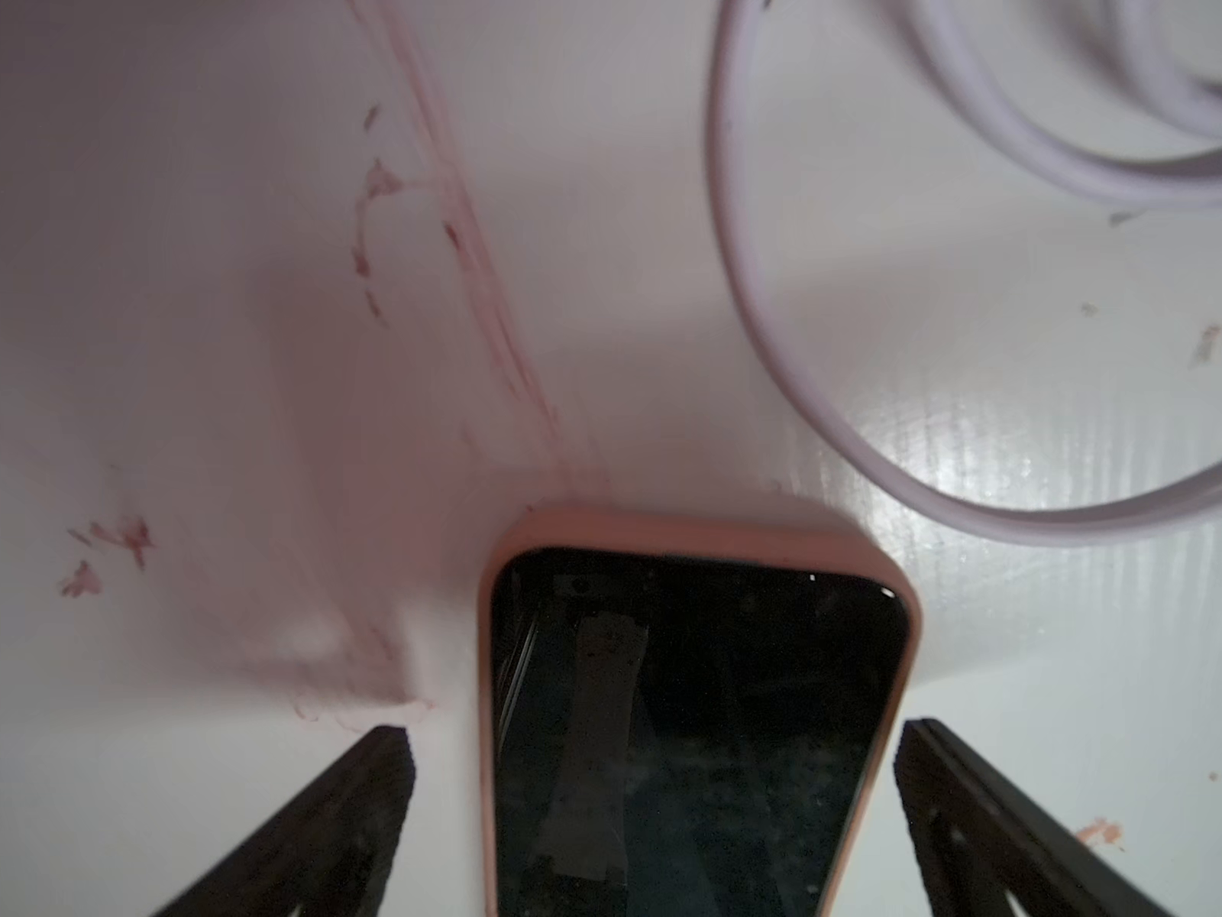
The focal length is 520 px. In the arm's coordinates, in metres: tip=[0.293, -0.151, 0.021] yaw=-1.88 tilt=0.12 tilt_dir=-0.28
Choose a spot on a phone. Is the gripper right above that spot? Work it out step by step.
Phone: at (693, 714)
Where the gripper would land: (656, 739)
Gap right in the picture ~ 0.007 m
Gap up in the picture ~ 0.005 m
Picture right, in the arm's axes = (cos(yaw), sin(yaw)) = (cos(-1.88), sin(-1.88)) = (-0.304, -0.953)
Picture up, in the arm's axes = (-sin(yaw), cos(yaw)) = (0.953, -0.304)
Move = gap right * picture right + gap up * picture up = 0.007 * (-0.304, -0.953) + 0.005 * (0.953, -0.304) = (0.003, -0.008) m
New position = tip + move = (0.293, -0.151) + (0.003, -0.008) = (0.296, -0.159) m
Length of the move = sqrt(0.003**2 + (-0.008)**2) = 0.009 m
Lined up (within 0.02 m)? 0.009 < 0.02, so yes
